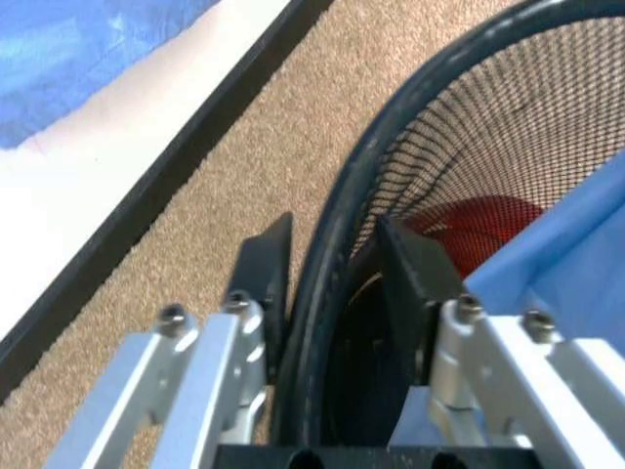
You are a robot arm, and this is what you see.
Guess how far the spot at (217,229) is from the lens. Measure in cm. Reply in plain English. The depth is 35.9 cm.
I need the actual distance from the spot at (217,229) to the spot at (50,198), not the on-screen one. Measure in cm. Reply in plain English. About 15.0 cm, straight-line.
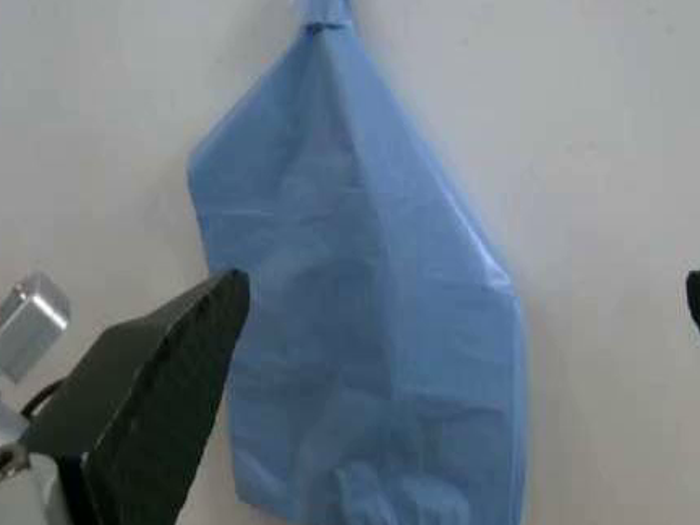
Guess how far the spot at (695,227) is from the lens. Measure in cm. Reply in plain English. The depth is 44.7 cm.
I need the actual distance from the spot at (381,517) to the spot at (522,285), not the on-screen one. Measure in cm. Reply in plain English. About 23.2 cm, straight-line.
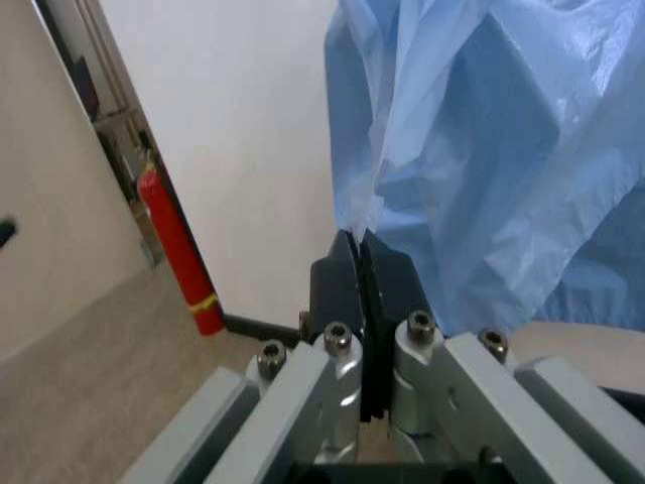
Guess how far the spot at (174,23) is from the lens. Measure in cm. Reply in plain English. The depth is 64.9 cm.
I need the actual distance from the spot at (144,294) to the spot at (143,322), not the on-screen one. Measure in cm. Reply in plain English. About 25.9 cm, straight-line.
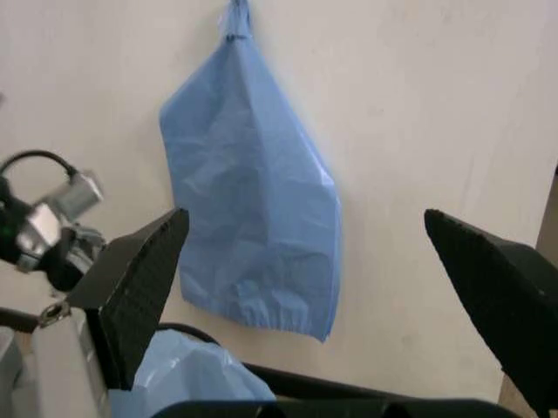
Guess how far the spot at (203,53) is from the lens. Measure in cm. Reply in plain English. The depth is 51.1 cm.
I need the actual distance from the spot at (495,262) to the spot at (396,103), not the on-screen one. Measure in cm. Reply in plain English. About 42.6 cm, straight-line.
